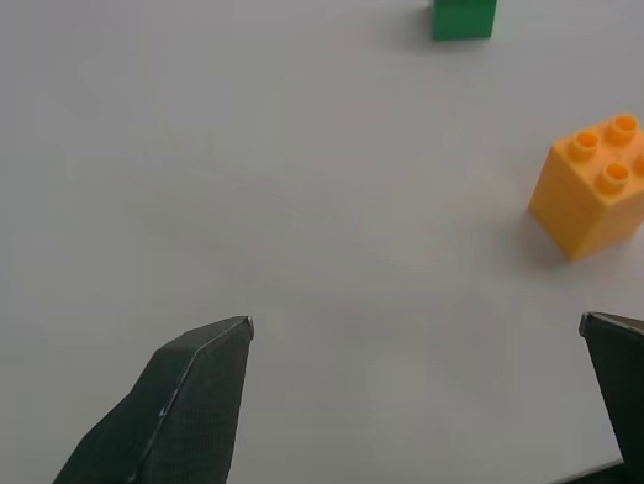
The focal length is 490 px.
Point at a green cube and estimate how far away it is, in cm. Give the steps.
Location: (460, 19)
Edge pixels: (433, 19), (494, 19)
Apparent size = 494 - 433 = 61 px
Real size: about 2.9 cm
Depth = focal length * real size / apparent size = 490 * 2.9 / 61 = 23.3 cm
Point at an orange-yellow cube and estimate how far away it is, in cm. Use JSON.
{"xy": [606, 175], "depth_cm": 15.8}
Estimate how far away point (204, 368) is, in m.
0.07
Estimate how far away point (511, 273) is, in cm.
17.9
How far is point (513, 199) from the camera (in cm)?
19.4
